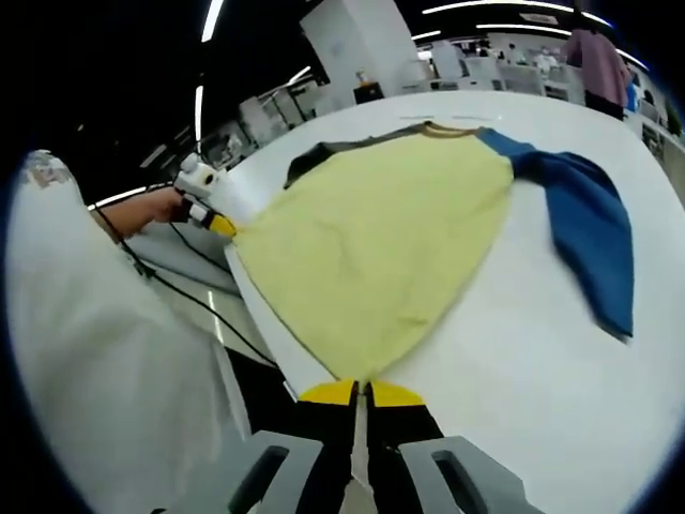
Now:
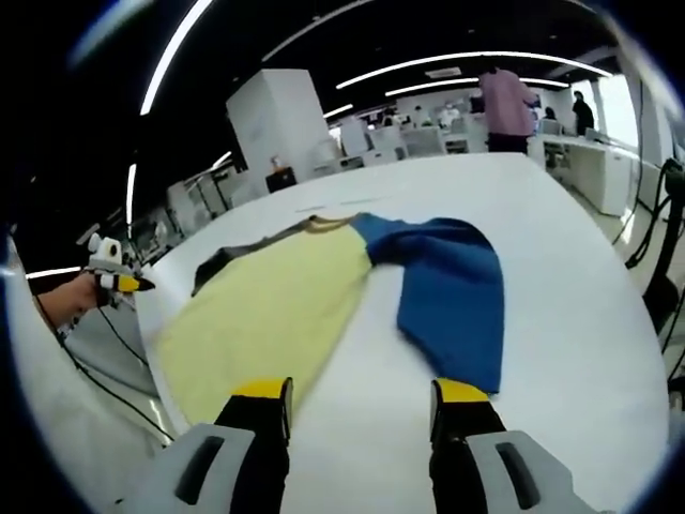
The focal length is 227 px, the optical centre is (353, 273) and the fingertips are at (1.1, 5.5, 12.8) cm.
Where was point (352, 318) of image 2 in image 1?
[500, 228]
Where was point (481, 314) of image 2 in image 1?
[618, 255]
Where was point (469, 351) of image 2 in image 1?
[614, 289]
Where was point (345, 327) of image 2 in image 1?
[494, 235]
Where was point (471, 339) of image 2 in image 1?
[614, 277]
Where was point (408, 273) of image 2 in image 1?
[550, 195]
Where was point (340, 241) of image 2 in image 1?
[471, 148]
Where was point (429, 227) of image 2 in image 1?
[565, 157]
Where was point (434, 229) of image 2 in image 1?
[570, 161]
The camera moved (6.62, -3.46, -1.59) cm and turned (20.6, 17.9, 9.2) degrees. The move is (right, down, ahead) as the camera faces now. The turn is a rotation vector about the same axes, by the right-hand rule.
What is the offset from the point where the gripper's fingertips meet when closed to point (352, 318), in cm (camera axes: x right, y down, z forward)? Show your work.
Match in image 1: (500, 228)
Lens distortion: too large to triangulate
Depth ≈ 19.7 cm
Right of the camera = (x - centre x) · depth / focal length = (352 - 353) · 19.7 / 227 = -0.1 cm
Down from the camera = (y - centre y) · depth / focal length = (318 - 273) · 19.7 / 227 = 3.9 cm
Offset = (right, down, depth) - fingertips = (-0.1, 3.9, 19.7) - (1.1, 5.5, 12.8) = (-1.2, -1.6, 6.9) cm
Would the fingertips close on that exact spot? no
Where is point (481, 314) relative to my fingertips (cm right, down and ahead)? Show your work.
Match in image 1: (618, 255)
Lens distortion: too large to triangulate
Depth ≈ 15.5 cm
Right of the camera ≈ 9.9 cm
Down from the camera ≈ 3.1 cm
Offset = (right, down, depth) - fingertips = (9.9, 3.1, 15.5) - (1.1, 5.5, 12.8) = (8.8, -2.4, 2.7) cm
Would the fingertips close on that exact spot? no
